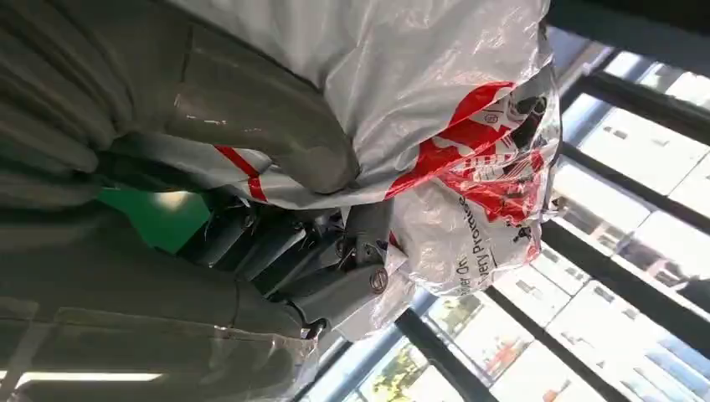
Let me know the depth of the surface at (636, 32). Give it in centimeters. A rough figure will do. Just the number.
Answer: 27
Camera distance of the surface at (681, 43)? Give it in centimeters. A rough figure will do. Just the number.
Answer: 26
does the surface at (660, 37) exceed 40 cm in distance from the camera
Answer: no
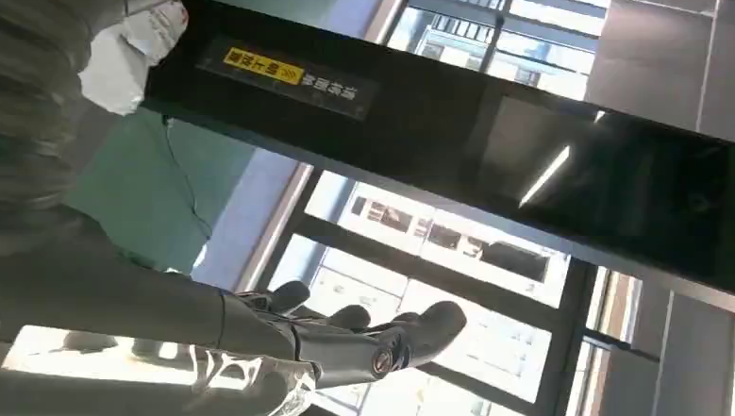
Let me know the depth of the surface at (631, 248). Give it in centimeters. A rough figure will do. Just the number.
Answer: 37
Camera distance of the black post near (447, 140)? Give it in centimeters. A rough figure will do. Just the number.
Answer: 41
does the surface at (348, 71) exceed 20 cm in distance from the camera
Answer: yes
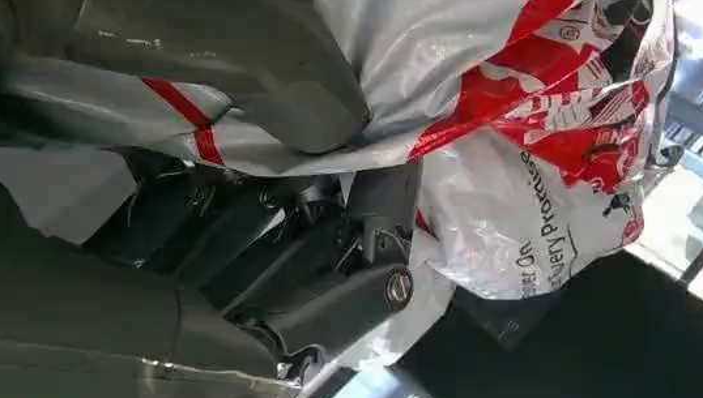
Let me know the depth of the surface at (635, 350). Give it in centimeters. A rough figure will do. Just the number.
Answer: 30
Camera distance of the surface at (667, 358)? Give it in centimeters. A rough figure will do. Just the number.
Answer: 30
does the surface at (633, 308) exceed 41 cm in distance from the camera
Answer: no
